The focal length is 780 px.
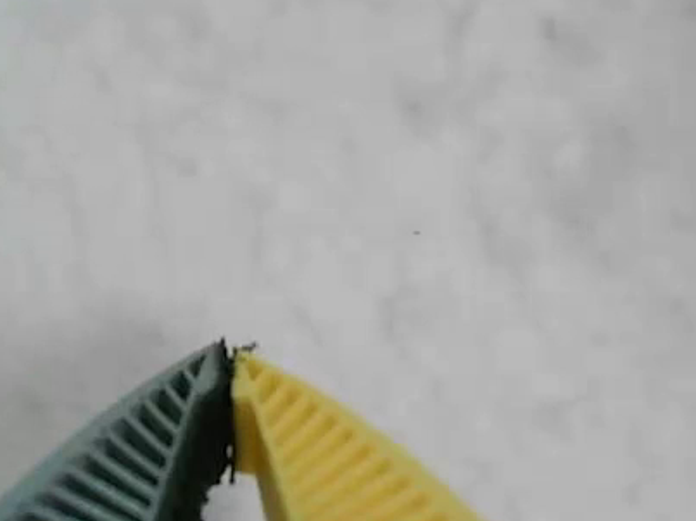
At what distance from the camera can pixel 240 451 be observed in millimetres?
117

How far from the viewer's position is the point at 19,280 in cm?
14.2

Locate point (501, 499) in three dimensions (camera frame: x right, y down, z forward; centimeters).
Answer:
(2.6, 4.0, 13.6)

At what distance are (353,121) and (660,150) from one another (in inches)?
2.14

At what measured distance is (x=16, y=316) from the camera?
141mm

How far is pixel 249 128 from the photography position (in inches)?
5.70

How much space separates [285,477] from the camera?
0.100 meters

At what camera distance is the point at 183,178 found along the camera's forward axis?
0.472ft

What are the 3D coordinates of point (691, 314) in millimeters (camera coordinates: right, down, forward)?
(58, 9, 139)

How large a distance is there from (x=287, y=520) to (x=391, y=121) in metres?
0.077

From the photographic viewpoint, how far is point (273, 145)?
144mm

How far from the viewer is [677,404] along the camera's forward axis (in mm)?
137

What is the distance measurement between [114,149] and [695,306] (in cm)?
10.8
